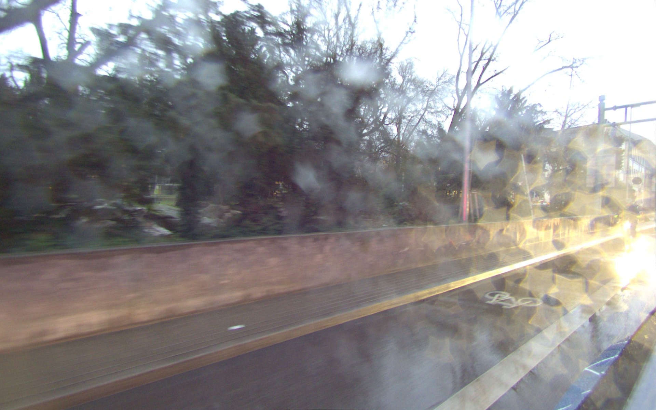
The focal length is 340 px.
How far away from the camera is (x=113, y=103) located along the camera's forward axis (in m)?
5.52

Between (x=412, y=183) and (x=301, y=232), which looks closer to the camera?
(x=301, y=232)

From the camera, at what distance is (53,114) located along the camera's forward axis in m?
4.99

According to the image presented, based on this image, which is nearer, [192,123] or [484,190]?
[192,123]

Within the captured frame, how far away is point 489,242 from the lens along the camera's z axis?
9084 millimetres

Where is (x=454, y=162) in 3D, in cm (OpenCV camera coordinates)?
(660, -186, 1715)

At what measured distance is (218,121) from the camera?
5.89m

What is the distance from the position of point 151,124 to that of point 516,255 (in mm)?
8785

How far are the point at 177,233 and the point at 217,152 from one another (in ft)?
6.13

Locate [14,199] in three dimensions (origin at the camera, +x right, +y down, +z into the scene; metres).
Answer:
(-3.99, -0.02, 4.37)

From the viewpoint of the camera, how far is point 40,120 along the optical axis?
456 centimetres

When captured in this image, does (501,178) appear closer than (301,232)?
No

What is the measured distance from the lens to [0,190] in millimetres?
4163

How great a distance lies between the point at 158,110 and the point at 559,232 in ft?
45.9

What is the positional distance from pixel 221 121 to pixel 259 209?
1630mm

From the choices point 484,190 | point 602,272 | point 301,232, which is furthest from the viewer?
point 602,272

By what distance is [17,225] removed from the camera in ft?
13.8

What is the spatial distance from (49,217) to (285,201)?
12.0 ft

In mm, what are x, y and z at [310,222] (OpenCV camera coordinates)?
(-259, 407, 6785)

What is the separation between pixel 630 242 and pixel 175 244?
48.0ft

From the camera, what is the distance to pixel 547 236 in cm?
1215

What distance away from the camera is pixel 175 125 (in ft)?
18.0

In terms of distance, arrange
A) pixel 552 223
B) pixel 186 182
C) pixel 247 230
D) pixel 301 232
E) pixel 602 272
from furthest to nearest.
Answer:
1. pixel 602 272
2. pixel 552 223
3. pixel 186 182
4. pixel 301 232
5. pixel 247 230
